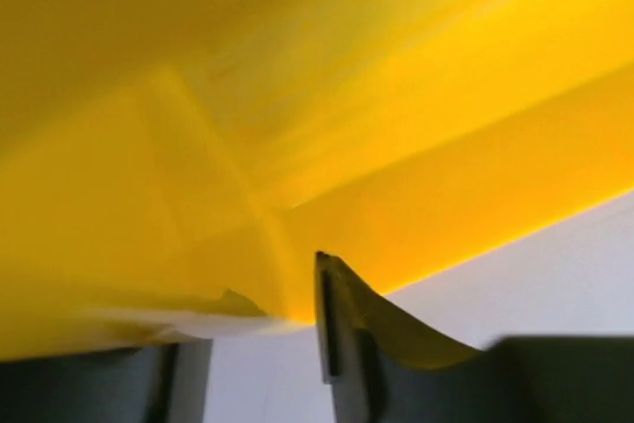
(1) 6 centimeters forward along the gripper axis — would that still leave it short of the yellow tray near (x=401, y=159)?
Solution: Yes
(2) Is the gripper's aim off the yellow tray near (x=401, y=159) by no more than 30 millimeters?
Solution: No
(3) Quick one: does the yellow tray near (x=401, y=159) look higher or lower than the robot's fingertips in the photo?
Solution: Higher
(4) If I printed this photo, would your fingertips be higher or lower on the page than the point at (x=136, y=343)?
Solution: Higher
